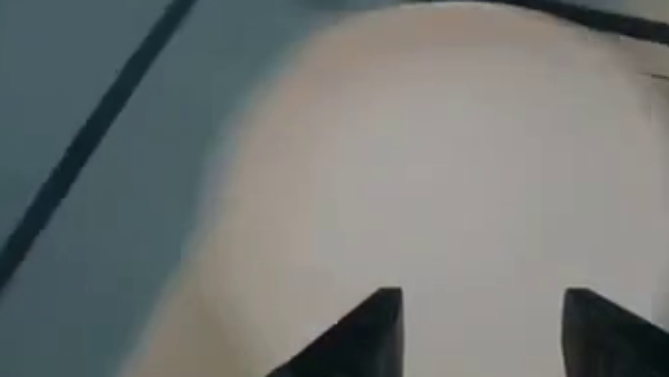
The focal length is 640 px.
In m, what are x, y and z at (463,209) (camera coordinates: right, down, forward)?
(0.050, 0.008, 0.241)

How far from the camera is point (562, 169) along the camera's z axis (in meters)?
0.236

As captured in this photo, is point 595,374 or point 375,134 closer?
point 595,374

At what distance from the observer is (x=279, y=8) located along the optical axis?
1661mm

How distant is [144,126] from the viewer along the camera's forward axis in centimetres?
158.4

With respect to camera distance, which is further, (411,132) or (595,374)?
(411,132)

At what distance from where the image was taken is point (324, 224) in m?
0.249

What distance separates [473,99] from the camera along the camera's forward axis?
262 millimetres

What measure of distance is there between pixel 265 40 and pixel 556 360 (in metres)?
1.507

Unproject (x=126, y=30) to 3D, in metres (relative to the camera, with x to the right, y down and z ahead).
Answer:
(-0.521, -0.403, 1.741)

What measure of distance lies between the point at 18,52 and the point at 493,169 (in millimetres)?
1805

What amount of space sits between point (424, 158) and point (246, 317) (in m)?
0.093

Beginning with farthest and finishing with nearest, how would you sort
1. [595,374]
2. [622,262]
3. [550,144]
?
[550,144] → [622,262] → [595,374]

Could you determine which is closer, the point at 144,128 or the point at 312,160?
the point at 312,160

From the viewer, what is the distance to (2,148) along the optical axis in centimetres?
164.3

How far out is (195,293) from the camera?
279 mm

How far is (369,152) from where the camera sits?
0.262 m

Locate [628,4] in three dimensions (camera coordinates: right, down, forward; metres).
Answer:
(0.225, -0.142, 0.462)

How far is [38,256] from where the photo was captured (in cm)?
148.7

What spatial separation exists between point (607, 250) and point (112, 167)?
146.3 cm

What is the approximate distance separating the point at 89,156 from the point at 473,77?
4.765 ft

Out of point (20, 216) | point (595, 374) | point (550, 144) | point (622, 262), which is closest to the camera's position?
point (595, 374)

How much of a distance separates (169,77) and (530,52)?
147.7 centimetres
